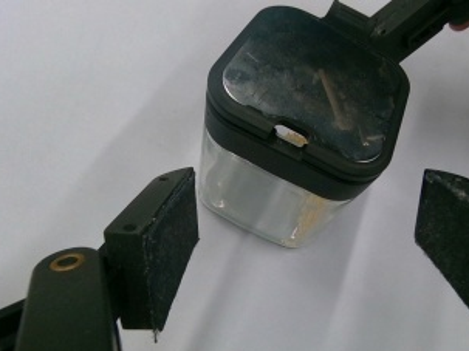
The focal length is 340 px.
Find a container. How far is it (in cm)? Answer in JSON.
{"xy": [307, 96], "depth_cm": 12.7}
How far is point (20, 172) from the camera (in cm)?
17.4
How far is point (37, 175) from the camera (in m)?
0.175
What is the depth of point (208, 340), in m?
0.158
